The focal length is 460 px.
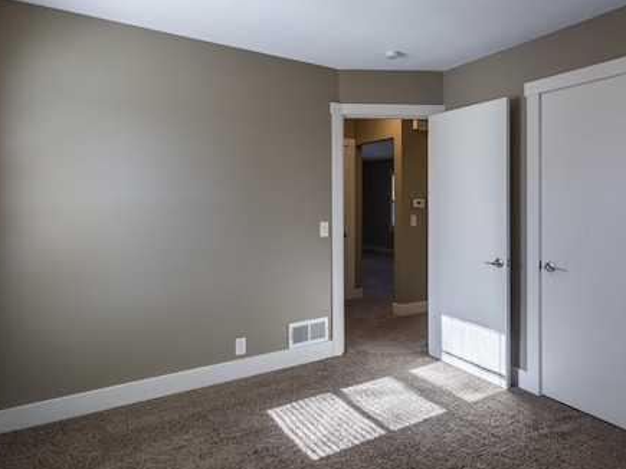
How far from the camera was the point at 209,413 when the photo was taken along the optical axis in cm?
303

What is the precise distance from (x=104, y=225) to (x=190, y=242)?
56cm

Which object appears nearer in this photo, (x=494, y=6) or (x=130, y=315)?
(x=494, y=6)

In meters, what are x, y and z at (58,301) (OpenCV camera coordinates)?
(-1.53, 0.40, 2.94)

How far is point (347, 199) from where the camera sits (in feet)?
20.2

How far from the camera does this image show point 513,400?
3070mm

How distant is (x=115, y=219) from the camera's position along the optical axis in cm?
307

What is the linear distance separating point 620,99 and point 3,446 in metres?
3.99

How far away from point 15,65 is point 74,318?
1531 millimetres

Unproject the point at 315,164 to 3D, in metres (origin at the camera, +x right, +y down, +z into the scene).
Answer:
(0.03, -0.58, 3.80)

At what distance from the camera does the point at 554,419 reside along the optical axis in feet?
9.15

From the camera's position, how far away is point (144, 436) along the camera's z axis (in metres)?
2.77

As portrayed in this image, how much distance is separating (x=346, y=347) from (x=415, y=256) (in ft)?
5.41

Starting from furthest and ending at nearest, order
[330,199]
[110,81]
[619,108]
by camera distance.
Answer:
[330,199], [110,81], [619,108]

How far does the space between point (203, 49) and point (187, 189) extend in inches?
39.5

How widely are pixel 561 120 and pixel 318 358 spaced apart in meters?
2.61

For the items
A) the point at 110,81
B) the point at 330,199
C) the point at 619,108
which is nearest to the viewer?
the point at 619,108

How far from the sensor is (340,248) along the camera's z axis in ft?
13.0

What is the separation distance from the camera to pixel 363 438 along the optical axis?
2.65m

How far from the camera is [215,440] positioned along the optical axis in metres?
2.69

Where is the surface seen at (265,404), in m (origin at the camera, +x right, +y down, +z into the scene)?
(-0.30, 1.12, 3.12)

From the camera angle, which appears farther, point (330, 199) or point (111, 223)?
point (330, 199)

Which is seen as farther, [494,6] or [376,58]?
[376,58]
